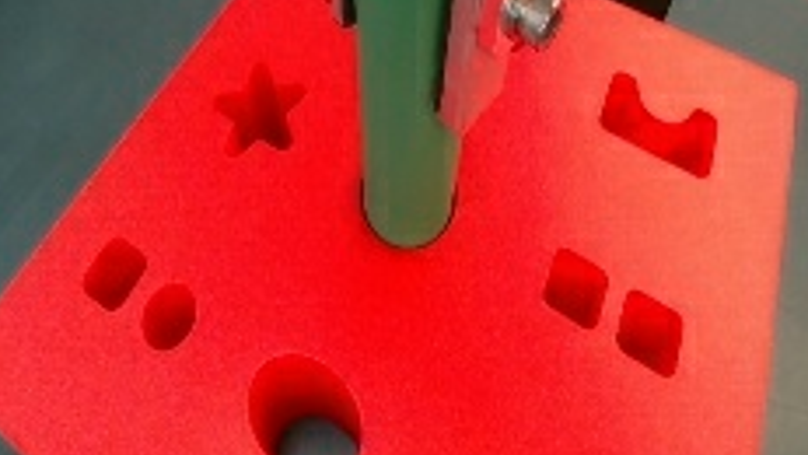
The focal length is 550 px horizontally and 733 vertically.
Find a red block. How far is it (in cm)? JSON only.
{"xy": [571, 383], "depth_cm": 16.7}
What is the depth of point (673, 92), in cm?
21.7
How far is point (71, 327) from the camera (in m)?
0.18
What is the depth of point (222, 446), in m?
0.16
